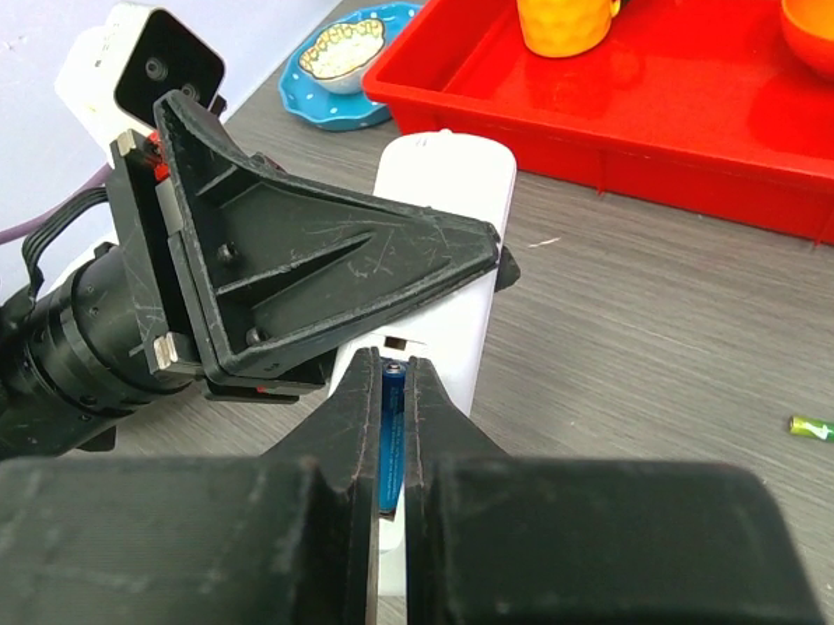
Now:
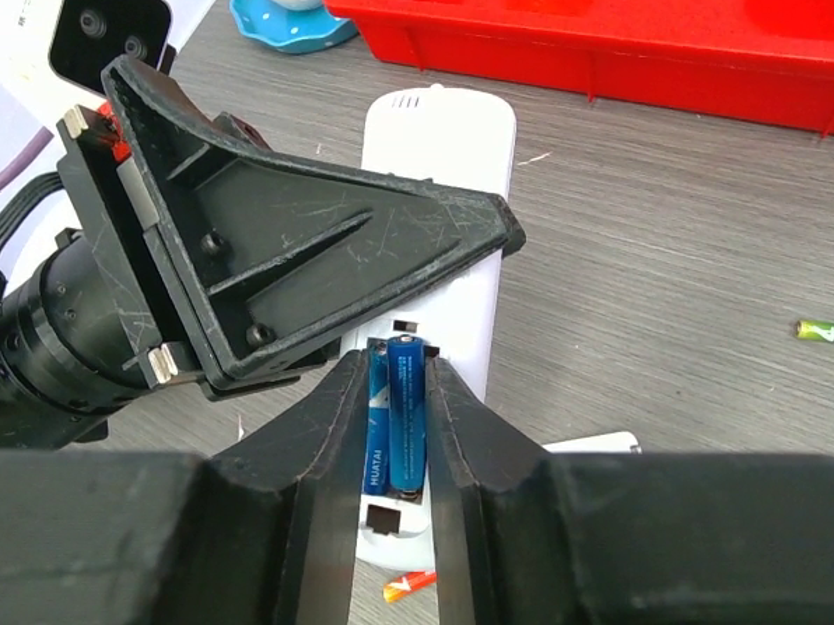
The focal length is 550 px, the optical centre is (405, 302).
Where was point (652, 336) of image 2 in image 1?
[647, 419]
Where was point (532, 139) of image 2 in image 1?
[543, 224]
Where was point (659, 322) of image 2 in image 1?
[655, 406]
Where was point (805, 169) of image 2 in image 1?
[799, 273]
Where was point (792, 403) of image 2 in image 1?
[784, 498]
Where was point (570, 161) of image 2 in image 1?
[577, 247]
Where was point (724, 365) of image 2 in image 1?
[716, 454]
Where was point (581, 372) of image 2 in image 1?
[575, 449]
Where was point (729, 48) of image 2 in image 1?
[726, 156]
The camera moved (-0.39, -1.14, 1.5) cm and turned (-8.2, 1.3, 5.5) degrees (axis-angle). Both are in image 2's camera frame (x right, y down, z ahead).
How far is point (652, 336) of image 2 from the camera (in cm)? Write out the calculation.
Same point in image 1: (647, 419)
Lens distortion: small
Corrected for the turn = (647, 419) rotated by (8.2, -1.3, -5.5) degrees = (634, 316)
Parallax in y = 316 - 336 = -20 px
Pixels from centre = 316 - 302 = 14 px
Depth = (focal length * move down - pixels from centre * move ahead) / parallax = (550 * (-1.14) - 14 * 1.5) / (-20) = (-627 - 21) / (-20) = -648 / (-20) = 32.4 cm
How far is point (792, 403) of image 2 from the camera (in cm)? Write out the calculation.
Same point in image 1: (784, 498)
Lens distortion: small
Corrected for the turn = (784, 498) rotated by (8.2, -1.3, -5.5) degrees = (766, 377)
Parallax in x = 766 - 792 = -26 px
Pixels from centre = 766 - 405 = 361 px
Depth = (focal length * move right - pixels from centre * move ahead) / parallax = (550 * (-0.39) - 361 * 1.5) / (-26) = (-214.5 - 541.5) / (-26) = -756 / (-26) = 29.1 cm
